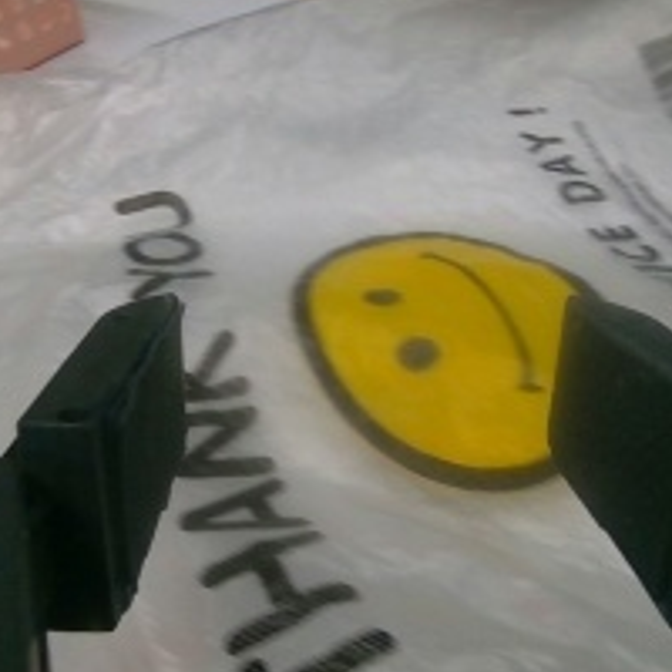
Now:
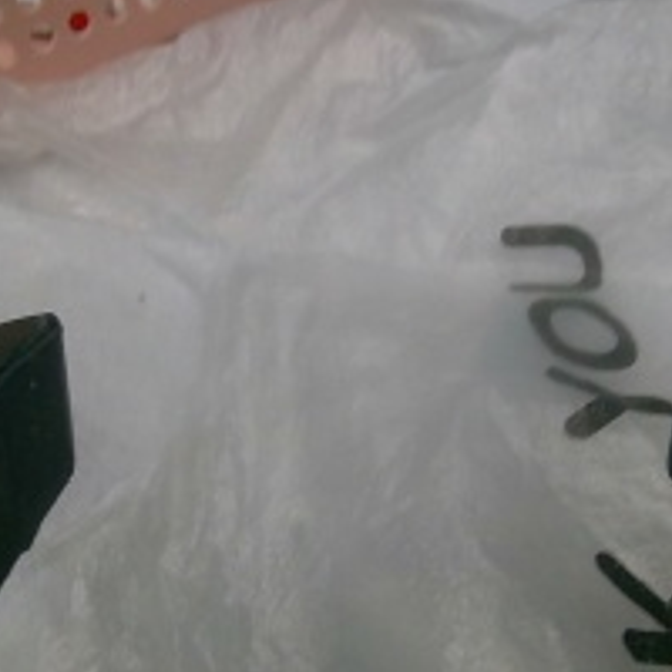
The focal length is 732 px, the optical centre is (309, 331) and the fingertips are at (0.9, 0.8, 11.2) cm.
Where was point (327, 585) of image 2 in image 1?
out of view
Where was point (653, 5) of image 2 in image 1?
[195, 41]
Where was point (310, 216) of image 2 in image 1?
out of view
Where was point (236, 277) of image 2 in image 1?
out of view
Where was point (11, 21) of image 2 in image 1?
out of view
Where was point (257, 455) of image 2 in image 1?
out of view
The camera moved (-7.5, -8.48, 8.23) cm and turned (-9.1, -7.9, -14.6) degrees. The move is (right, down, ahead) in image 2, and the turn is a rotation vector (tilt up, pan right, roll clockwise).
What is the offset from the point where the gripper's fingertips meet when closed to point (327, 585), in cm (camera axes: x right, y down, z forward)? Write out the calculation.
Match in image 1: out of view, so can't triangulate
Depth: about 15.3 cm
Right of the camera = (x - centre x) * depth / focal length = (327 - 309) * 15.3 / 732 = 0.4 cm
Down from the camera = (y - centre y) * depth / focal length = (585 - 331) * 15.3 / 732 = 5.3 cm
Offset = (right, down, depth) - fingertips = (0.4, 5.3, 15.3) - (0.9, 0.8, 11.2) = (-0.5, 4.5, 4.1) cm
Between the fingers? no
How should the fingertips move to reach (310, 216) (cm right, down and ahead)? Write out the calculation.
Match in image 1: out of view, so can't triangulate
Depth: about 22.6 cm
Right of the camera = (x - centre x) * depth / focal length = (310 - 309) * 22.6 / 732 = 0.0 cm
Down from the camera = (y - centre y) * depth / focal length = (216 - 331) * 22.6 / 732 = -3.6 cm
Offset = (right, down, depth) - fingertips = (0.0, -3.6, 22.6) - (0.9, 0.8, 11.2) = (-0.9, -4.4, 11.4) cm
Between the fingers? no
